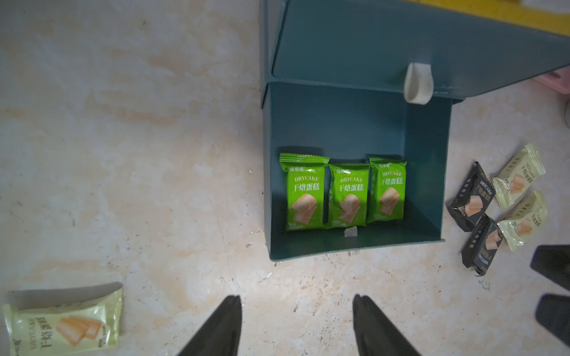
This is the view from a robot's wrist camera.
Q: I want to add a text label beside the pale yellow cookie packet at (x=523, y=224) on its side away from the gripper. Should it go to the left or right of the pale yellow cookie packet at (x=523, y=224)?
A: right
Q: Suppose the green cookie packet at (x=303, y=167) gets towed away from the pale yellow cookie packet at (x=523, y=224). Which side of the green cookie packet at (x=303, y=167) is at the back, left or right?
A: right
